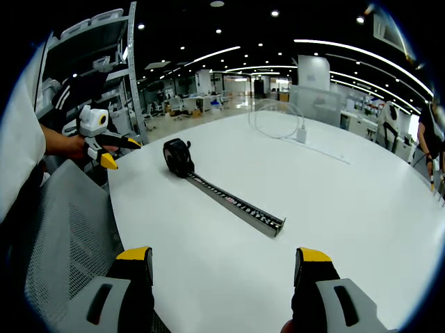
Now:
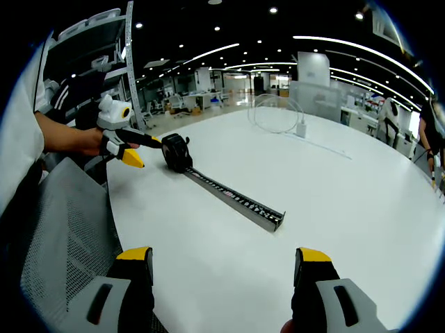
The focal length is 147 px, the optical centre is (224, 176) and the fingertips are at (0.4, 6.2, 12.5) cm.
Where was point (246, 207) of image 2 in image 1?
[247, 213]
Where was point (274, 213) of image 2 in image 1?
[275, 219]
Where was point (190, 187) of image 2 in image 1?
[192, 192]
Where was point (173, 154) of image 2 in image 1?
[175, 159]
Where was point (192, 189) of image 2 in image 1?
[193, 194]
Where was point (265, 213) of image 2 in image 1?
[266, 219]
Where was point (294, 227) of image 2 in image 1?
[293, 233]
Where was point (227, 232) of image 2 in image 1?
[228, 237]
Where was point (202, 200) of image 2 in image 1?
[203, 204]
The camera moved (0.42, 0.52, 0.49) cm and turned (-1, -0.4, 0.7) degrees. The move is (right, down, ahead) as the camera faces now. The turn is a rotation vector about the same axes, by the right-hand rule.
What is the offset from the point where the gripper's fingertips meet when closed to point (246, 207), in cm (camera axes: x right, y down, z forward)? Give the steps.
Same point in image 1: (247, 213)
Lens distortion: small
Without the rotation = (247, 213) rotated by (1, 0.4, -0.7) degrees = (248, 210)
Parallax in y = 210 - 207 = 3 px, too small to triangulate
Depth ≈ 22.2 cm
Right of the camera = (x - centre x) × depth / focal length = (246 - 224) × 22.2 / 147 = 3.3 cm
Down from the camera = (y - centre y) × depth / focal length = (207 - 176) × 22.2 / 147 = 4.7 cm
Offset = (right, down, depth) - fingertips = (3.3, 4.7, 22.2) - (0.4, 6.2, 12.5) = (2.9, -1.5, 9.7) cm
Between the fingers? no
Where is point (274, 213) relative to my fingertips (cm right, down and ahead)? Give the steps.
Same point in image 1: (275, 219)
Lens distortion: small
Without the rotation = (275, 219) rotated by (1, 0.4, -0.7) degrees = (276, 216)
Parallax in y = 216 - 213 = 3 px, too small to triangulate
Depth ≈ 20.1 cm
Right of the camera ≈ 7.3 cm
Down from the camera ≈ 5.3 cm
Offset = (right, down, depth) - fingertips = (7.3, 5.3, 20.1) - (0.4, 6.2, 12.5) = (6.9, -0.9, 7.6) cm
Between the fingers? no
